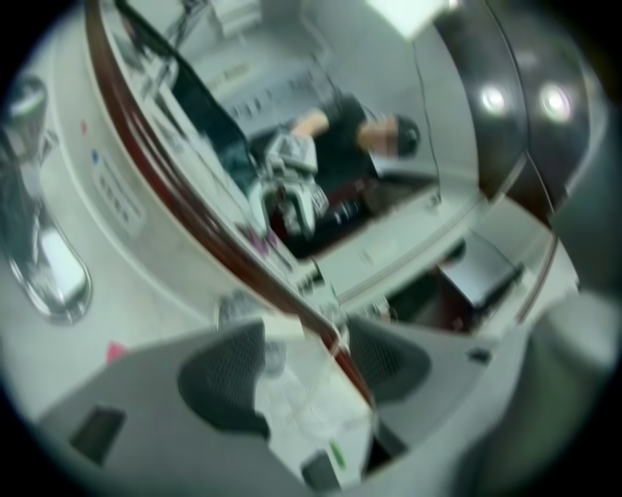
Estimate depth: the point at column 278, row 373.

13.4 centimetres

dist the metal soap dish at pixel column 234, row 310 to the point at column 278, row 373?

8.9 centimetres

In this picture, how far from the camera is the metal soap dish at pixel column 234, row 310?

14.1 centimetres

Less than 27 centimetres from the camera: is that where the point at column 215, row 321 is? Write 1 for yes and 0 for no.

1

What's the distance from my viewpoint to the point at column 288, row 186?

25.1 centimetres

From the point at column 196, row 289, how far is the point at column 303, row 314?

14.8 centimetres

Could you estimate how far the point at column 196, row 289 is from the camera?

14.7 centimetres

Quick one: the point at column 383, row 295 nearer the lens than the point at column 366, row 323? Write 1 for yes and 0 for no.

0

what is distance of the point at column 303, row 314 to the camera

20.7 centimetres

